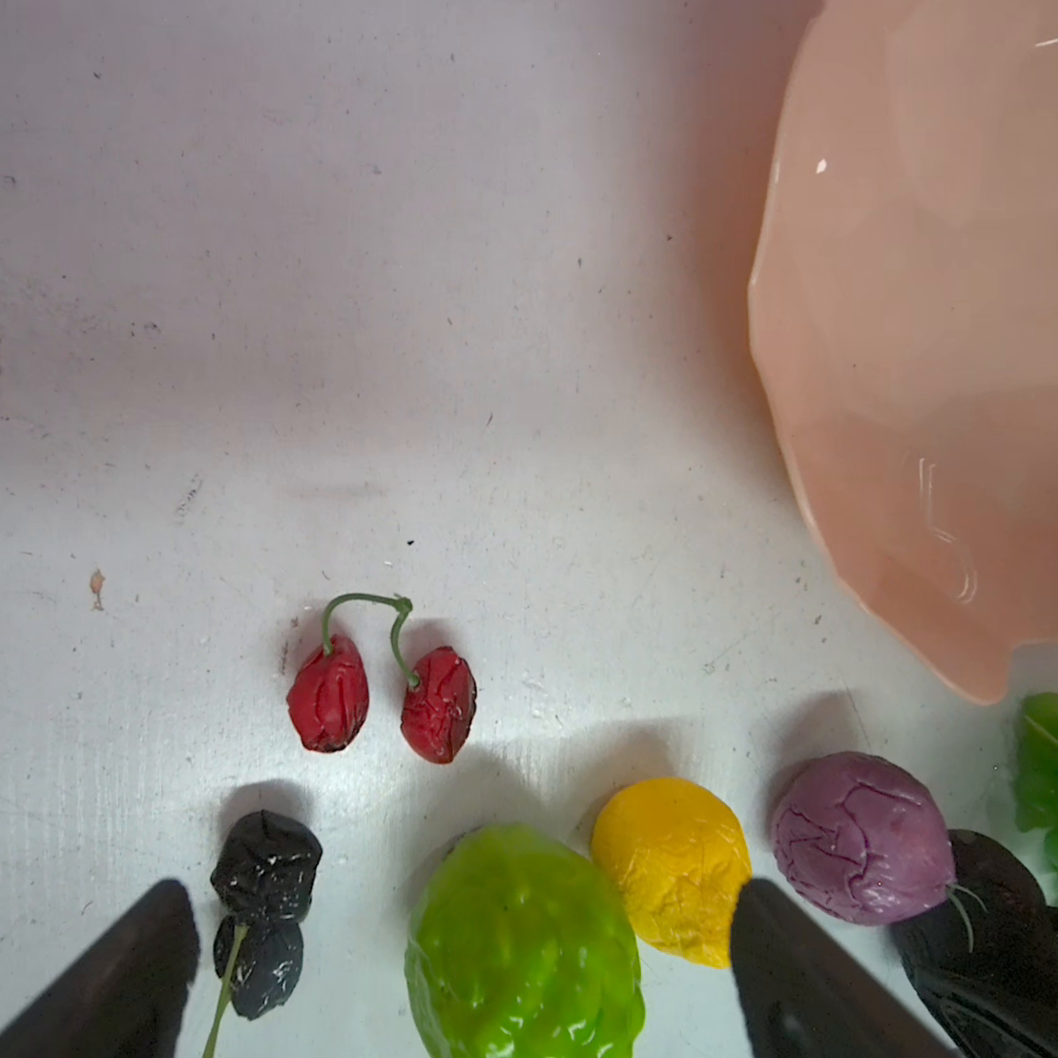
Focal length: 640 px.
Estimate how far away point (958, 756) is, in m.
0.309
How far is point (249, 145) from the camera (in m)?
0.181
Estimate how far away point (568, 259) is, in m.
0.214
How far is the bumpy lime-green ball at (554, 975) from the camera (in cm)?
19.3
